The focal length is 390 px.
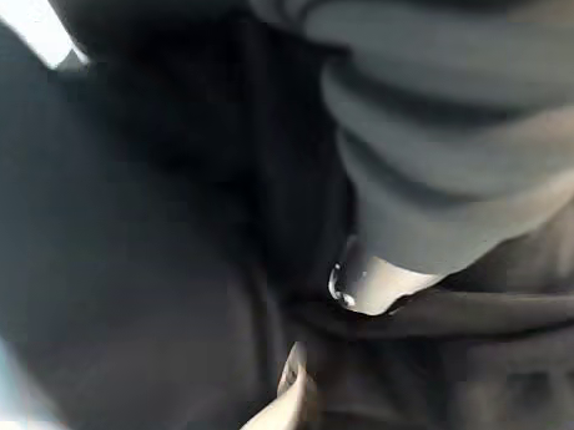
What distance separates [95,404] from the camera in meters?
0.14

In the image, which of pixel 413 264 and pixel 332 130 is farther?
pixel 332 130

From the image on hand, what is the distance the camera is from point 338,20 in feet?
0.23

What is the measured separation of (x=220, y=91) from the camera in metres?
0.15

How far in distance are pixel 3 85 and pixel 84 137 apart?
0.106 feet

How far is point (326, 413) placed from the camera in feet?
0.52

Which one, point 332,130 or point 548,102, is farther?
point 332,130

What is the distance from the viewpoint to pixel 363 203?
0.10 m

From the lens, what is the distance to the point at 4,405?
0.15 metres

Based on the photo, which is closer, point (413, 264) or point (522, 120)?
point (522, 120)

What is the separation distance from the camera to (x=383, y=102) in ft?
0.25

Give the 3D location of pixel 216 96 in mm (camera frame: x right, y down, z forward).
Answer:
(-27, -45, 156)

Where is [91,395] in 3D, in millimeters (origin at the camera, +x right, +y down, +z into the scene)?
(-76, 70, 143)

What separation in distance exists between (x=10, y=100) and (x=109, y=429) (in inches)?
4.97

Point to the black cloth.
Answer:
(117, 293)

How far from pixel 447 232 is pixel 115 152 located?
4.82 inches

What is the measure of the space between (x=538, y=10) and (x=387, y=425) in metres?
0.15

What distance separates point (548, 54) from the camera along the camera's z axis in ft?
0.19
